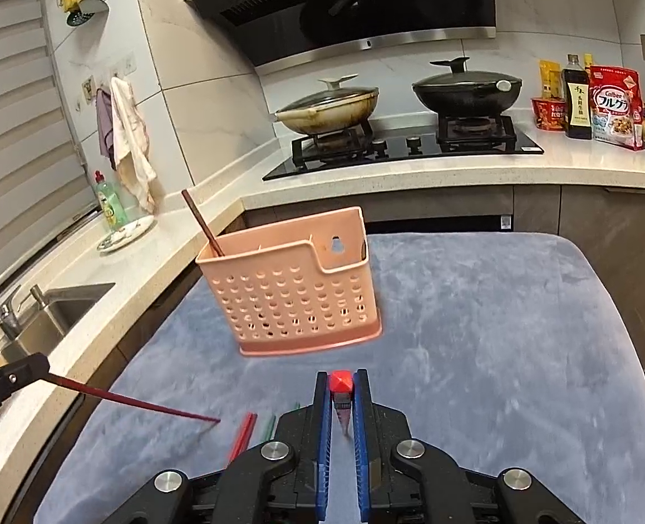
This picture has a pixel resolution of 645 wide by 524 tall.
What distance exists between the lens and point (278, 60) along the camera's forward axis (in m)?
1.146

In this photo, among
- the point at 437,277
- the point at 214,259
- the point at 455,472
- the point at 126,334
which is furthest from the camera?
the point at 126,334

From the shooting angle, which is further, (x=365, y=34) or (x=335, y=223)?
(x=365, y=34)

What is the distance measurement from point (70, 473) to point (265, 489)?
46.3 centimetres

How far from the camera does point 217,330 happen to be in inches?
19.54

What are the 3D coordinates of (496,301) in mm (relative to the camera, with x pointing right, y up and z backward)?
(224, -48, -403)

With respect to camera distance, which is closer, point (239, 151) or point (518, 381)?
point (518, 381)

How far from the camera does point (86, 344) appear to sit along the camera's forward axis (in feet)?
1.493

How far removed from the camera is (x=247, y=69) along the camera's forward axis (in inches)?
46.52

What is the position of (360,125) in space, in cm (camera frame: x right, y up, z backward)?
(11.8, 44.5, -105.3)

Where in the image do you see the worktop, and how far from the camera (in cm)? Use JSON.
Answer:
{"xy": [452, 169], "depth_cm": 69.8}

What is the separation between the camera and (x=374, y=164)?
842 millimetres

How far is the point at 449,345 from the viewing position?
0.363 meters

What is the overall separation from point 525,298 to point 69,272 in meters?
1.146

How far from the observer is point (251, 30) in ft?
3.318

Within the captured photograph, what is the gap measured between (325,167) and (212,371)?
636 mm

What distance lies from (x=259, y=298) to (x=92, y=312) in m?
0.413

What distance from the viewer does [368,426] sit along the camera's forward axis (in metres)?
0.082
